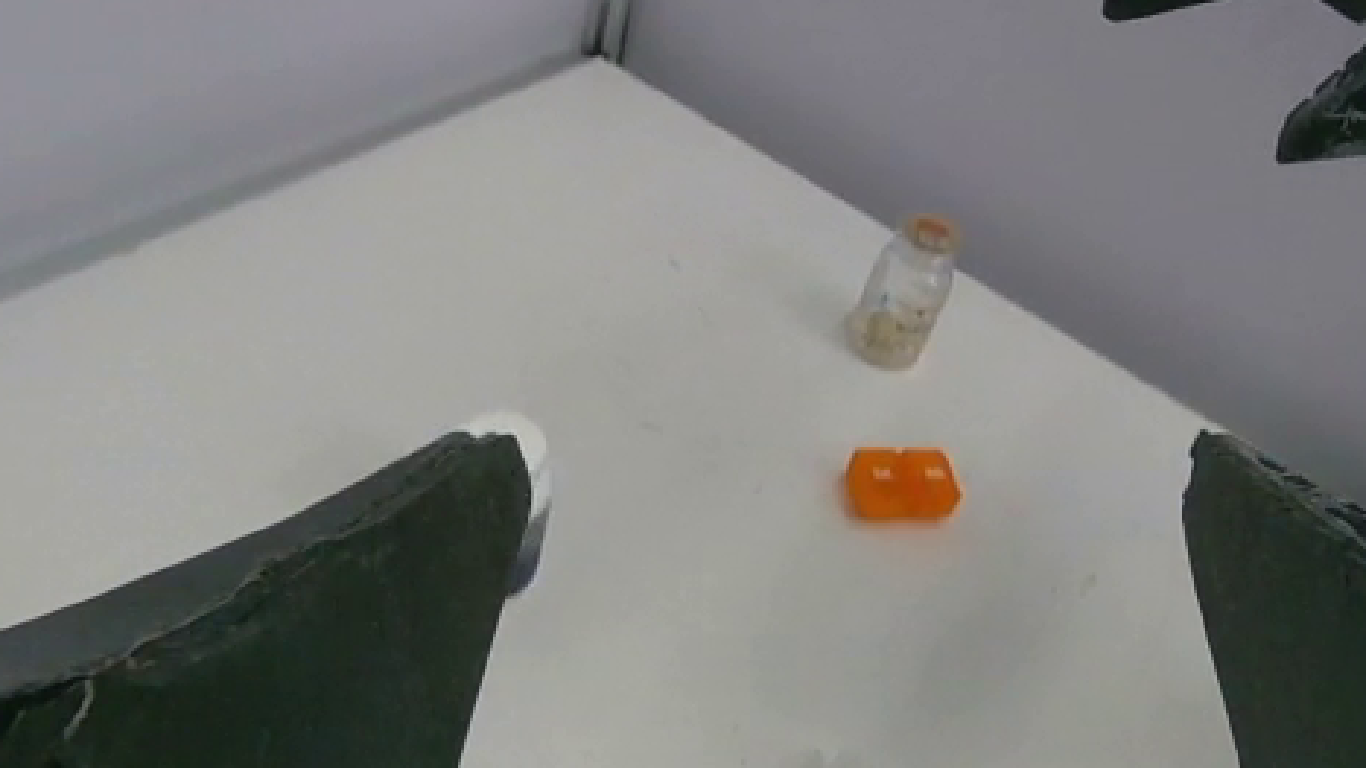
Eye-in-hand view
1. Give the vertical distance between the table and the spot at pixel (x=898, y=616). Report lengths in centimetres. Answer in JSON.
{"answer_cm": 0.0}
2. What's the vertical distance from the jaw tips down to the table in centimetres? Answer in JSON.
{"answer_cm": 36.7}
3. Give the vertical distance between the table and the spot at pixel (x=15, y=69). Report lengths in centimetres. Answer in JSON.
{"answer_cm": 11.0}
